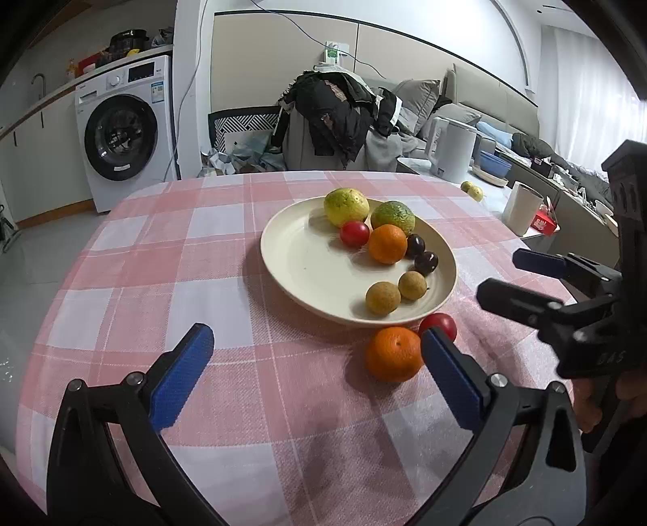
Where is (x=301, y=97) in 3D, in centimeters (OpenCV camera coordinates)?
(-6.6, -71.6, 98.3)

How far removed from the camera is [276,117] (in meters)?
1.643

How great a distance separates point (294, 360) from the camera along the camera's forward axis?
168mm

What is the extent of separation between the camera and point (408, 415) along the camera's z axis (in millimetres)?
134

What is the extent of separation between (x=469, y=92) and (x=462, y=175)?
72.42 inches

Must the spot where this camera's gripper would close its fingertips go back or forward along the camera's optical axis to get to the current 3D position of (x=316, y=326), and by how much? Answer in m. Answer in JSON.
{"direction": "forward", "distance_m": 0.063}

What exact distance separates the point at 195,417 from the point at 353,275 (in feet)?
0.605

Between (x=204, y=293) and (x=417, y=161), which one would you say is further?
(x=417, y=161)

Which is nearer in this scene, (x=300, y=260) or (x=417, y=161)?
(x=300, y=260)

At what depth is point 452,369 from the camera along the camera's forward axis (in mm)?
72

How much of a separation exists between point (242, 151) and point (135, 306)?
68.81 inches

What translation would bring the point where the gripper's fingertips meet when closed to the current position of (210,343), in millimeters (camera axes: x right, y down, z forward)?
(-48, 7, -30)

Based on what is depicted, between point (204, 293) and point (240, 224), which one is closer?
point (204, 293)

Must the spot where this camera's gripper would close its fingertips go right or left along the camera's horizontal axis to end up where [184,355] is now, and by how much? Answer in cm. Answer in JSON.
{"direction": "left", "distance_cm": 4.9}

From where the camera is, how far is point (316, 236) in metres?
0.282

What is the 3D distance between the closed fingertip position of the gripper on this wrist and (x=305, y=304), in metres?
0.046

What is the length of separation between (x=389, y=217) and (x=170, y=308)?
23.5 cm

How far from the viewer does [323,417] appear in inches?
5.30

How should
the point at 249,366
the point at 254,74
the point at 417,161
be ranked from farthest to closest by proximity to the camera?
the point at 254,74
the point at 417,161
the point at 249,366

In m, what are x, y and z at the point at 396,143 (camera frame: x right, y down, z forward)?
(0.421, -0.572, 1.163)

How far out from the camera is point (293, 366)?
0.164 metres

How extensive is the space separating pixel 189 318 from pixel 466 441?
239 mm

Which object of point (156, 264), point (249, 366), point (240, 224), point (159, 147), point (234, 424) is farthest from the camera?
point (159, 147)

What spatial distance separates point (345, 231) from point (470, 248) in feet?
0.623

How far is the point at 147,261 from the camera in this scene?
23.3cm

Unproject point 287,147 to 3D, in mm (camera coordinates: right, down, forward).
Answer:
(-180, -659, 1451)

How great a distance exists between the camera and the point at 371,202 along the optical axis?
311 mm
